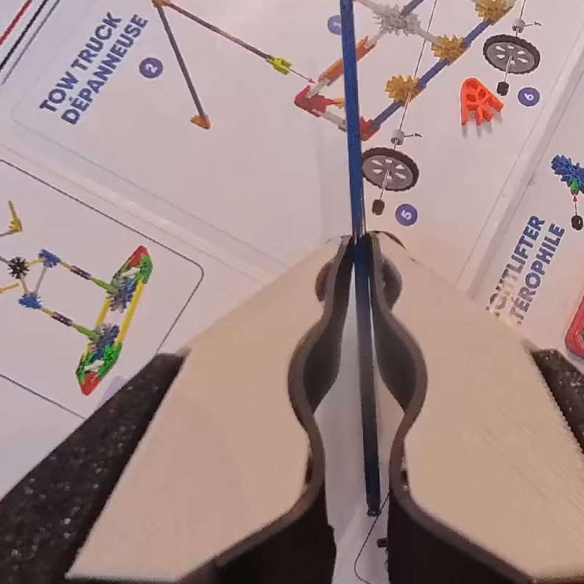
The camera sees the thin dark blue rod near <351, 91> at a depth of 17.6 centimetres.
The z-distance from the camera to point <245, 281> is 17.2 centimetres.
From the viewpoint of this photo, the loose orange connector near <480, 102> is 17.7 centimetres away.
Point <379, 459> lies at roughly 16.1 centimetres from the camera.
